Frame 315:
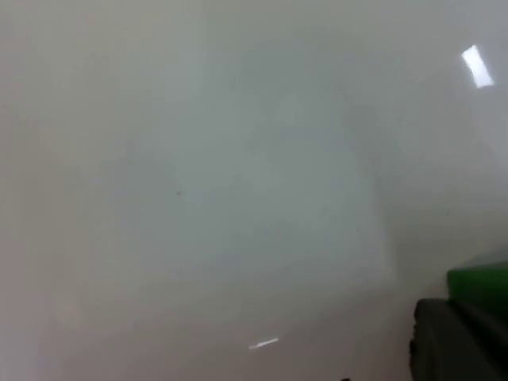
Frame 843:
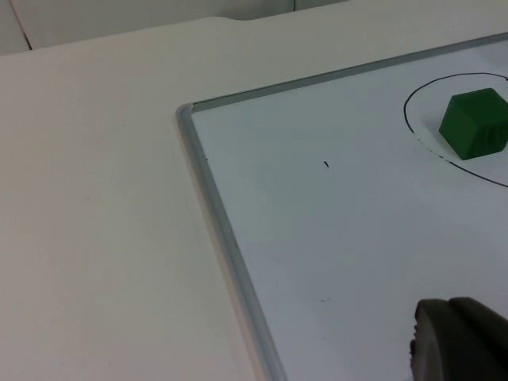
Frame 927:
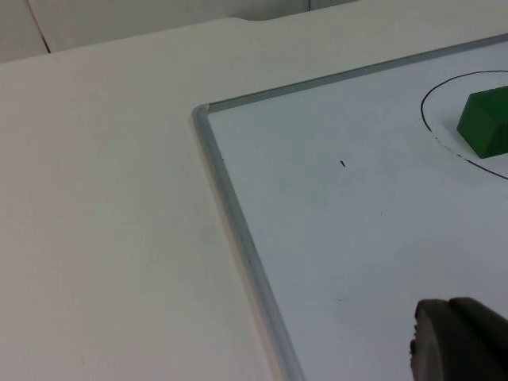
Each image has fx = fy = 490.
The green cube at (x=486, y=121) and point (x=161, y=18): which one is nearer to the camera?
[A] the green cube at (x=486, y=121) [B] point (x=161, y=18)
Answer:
A
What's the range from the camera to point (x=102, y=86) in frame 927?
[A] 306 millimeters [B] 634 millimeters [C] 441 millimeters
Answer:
B
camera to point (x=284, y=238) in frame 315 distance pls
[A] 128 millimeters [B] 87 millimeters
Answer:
A
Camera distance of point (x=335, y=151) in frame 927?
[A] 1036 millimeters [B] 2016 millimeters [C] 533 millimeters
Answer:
C
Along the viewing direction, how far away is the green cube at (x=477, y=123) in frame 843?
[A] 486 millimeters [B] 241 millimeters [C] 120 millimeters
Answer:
A
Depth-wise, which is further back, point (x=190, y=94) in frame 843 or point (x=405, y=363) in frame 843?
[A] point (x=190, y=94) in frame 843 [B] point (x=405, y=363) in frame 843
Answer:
A
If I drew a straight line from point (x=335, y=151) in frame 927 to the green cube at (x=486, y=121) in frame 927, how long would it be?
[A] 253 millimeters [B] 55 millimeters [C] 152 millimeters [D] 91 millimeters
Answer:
C
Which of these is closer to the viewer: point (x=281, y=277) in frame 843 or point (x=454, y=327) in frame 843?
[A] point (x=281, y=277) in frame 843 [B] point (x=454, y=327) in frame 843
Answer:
B
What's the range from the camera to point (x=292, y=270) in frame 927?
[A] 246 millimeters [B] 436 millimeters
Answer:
B
